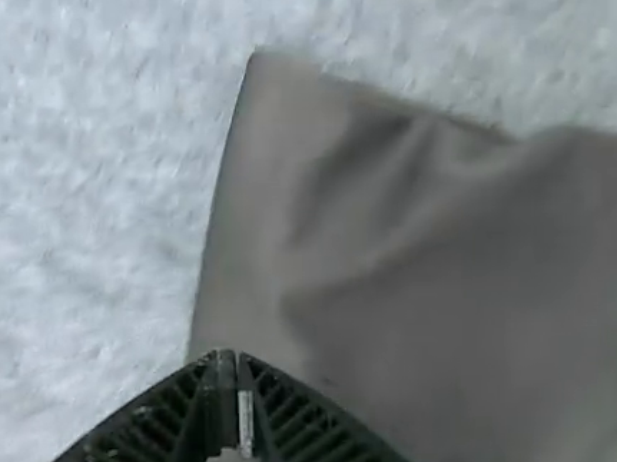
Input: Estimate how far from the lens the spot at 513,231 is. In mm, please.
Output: 207 millimeters
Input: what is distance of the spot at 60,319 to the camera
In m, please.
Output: 0.193 meters
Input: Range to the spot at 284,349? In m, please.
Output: 0.196 meters
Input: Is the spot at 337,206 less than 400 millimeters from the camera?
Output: Yes
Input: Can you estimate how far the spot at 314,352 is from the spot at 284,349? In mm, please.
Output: 9 millimeters
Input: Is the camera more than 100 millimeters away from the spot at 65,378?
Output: Yes
